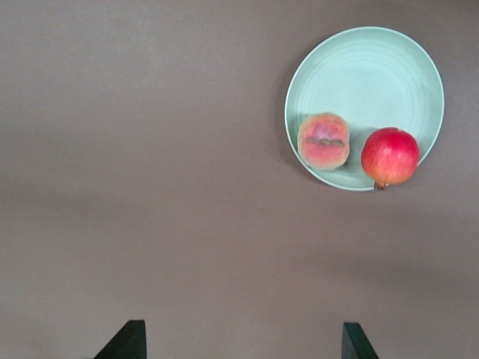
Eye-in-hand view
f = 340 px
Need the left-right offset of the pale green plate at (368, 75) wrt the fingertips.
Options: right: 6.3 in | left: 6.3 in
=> right: 6.3 in
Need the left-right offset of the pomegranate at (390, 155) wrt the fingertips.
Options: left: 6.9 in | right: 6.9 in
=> right: 6.9 in
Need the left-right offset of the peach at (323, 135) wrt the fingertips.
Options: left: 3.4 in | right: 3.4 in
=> right: 3.4 in
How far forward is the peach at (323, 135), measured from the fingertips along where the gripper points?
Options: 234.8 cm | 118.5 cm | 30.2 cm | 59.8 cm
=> 30.2 cm
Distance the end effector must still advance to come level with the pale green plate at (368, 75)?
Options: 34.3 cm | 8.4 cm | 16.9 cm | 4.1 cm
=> 34.3 cm
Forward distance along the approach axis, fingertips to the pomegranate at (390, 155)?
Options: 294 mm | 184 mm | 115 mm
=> 294 mm
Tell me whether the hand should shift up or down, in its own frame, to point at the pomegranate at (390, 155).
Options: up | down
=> up
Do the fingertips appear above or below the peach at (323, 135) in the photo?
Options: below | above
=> below
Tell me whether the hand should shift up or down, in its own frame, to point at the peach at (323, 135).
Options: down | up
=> up
